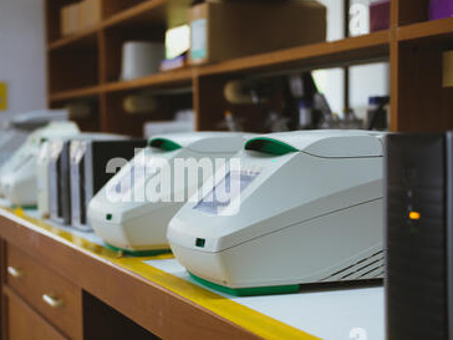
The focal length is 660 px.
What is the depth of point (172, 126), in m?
2.486
